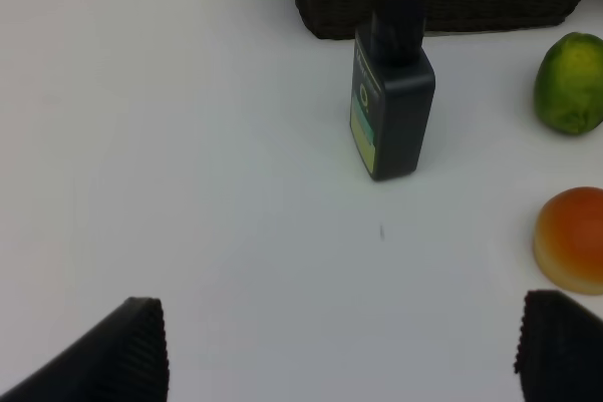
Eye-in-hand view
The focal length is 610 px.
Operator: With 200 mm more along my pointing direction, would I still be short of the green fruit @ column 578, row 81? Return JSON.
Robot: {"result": true}
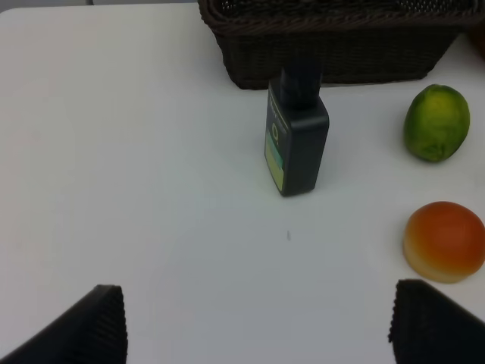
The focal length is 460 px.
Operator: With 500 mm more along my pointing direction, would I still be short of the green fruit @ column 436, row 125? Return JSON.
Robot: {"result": false}
